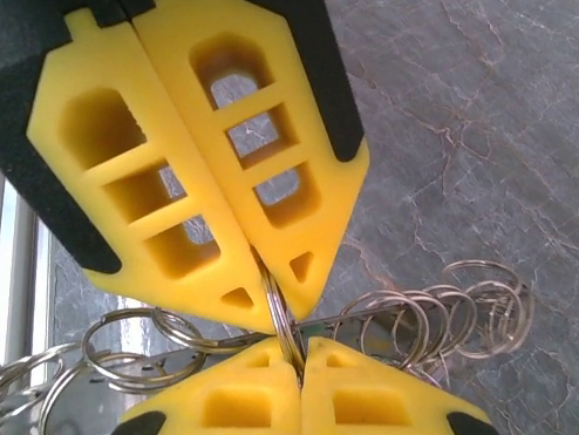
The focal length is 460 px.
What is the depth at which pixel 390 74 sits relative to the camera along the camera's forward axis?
0.987ft

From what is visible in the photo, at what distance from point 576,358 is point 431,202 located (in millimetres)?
102

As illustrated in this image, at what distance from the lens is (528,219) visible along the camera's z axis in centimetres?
24.6

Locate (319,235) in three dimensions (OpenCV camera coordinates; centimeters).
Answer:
(0.6, 0.3, 8.6)

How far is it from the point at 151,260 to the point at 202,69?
0.033m

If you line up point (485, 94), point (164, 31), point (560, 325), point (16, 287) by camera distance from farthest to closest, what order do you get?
point (485, 94)
point (16, 287)
point (560, 325)
point (164, 31)

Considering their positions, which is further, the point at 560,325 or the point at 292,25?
the point at 560,325

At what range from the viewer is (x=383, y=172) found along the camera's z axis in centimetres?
26.8

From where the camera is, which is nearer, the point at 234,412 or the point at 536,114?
the point at 234,412

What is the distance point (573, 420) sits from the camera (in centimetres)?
20.3

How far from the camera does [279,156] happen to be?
0.077 meters

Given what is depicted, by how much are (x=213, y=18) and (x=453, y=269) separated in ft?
0.677

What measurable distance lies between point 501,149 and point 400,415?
0.772 feet

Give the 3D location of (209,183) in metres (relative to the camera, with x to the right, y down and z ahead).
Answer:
(-0.013, -0.006, 0.075)

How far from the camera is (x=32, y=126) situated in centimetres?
6.6

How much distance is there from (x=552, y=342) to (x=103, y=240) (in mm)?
219

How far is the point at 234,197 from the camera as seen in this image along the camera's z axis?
0.257ft

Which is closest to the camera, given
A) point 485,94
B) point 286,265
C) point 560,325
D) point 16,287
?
point 286,265

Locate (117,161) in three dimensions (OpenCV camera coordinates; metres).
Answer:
(-0.026, -0.009, 0.071)

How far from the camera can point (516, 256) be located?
0.781 ft

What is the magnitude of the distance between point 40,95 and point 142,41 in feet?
0.053

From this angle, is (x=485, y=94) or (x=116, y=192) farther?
(x=485, y=94)

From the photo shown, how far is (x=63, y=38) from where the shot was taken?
0.062 m
